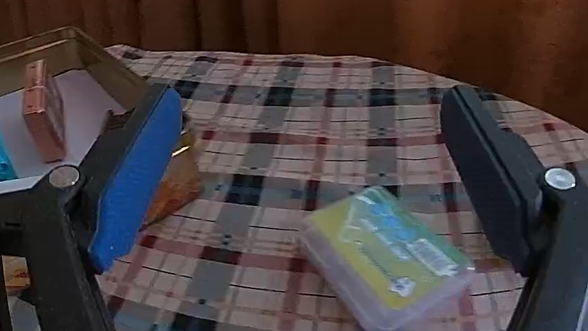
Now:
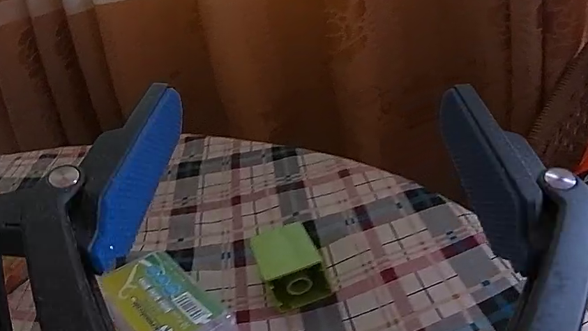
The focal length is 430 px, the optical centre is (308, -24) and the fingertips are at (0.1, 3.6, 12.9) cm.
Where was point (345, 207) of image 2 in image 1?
[556, 162]
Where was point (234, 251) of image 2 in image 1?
[444, 193]
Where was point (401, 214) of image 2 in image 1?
out of view
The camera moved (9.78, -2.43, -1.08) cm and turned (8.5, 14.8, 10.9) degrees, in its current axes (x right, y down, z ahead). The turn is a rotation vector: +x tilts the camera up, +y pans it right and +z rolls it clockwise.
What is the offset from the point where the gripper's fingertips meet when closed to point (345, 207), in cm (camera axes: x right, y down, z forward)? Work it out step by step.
In image 1: (556, 162)
Lens distortion: too large to triangulate
Depth by eye ≈ 25.2 cm
Right of the camera ≈ 2.4 cm
Down from the camera ≈ 15.1 cm
From the fingertips = (right, down, depth) − fingertips = (2.4, 15.1, 25.2) − (0.1, 3.6, 12.9) = (2.3, 11.5, 12.3) cm
Would the fingertips close on that exact spot? no
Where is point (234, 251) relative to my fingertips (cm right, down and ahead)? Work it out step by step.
In image 1: (444, 193)
Lens distortion: too large to triangulate
Depth by eye ≈ 23.0 cm
Right of the camera ≈ -4.7 cm
Down from the camera ≈ 17.4 cm
From the fingertips = (right, down, depth) − fingertips = (-4.7, 17.4, 23.0) − (0.1, 3.6, 12.9) = (-4.8, 13.8, 10.1) cm
Would the fingertips close on that exact spot? no
